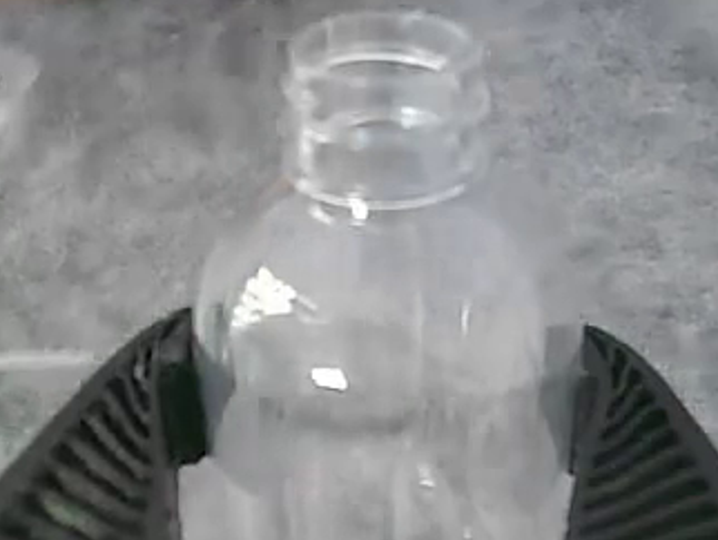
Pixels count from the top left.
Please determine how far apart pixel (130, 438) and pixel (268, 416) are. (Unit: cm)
2.4
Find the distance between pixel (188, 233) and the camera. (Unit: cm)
25.4
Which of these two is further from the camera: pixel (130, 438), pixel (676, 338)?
pixel (676, 338)
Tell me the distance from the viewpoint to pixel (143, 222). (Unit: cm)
25.8
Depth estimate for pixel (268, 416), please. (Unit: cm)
12.9
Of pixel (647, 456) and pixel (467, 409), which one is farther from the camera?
pixel (467, 409)
